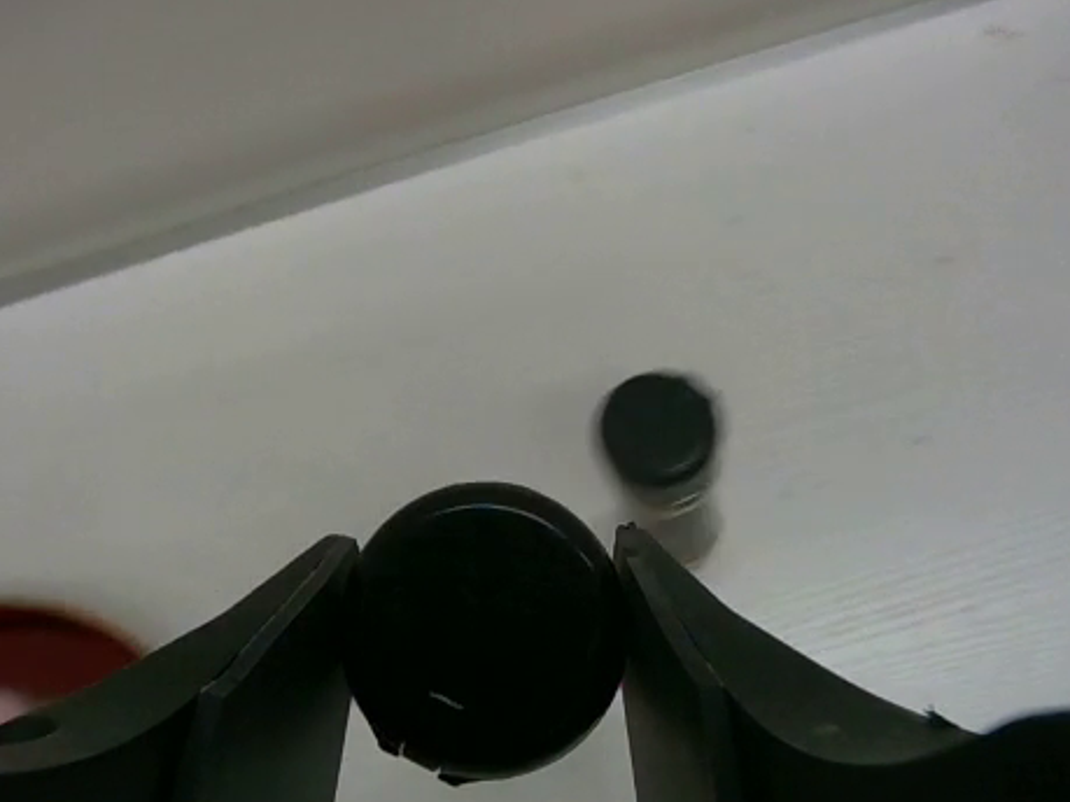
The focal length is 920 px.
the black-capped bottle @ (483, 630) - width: 1.5 inches
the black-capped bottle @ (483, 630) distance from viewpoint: 5.0 inches
